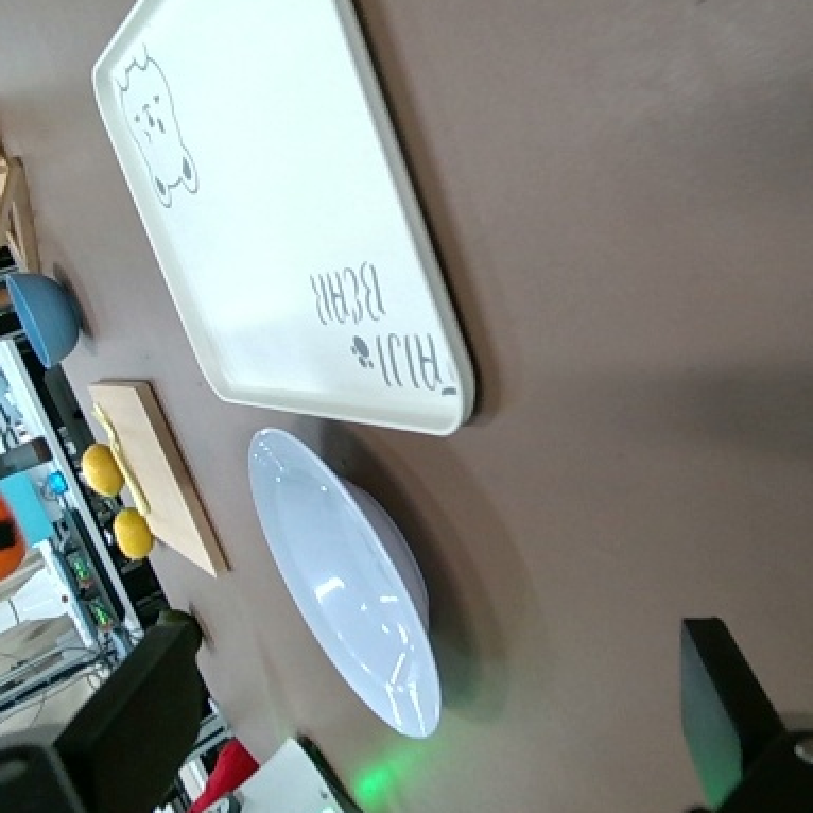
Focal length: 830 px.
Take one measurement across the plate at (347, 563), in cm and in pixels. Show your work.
True size ~ 20.5 cm
Edges: (279, 430), (431, 734)
Size in the image = sqrt((431 - 279)**2 + (734 - 430)**2) = 340 px
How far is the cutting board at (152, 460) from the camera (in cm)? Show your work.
True size ~ 24.5 cm
Edges: (117, 383), (202, 568)
Size in the image = sqrt((202 - 117)**2 + (568 - 383)**2) = 204 px
Distance = focal length * true size / size in the image = 830 * 24.5 / 204 = 99.7 cm
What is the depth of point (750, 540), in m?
0.272
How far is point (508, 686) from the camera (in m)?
0.464
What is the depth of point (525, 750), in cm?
47.7
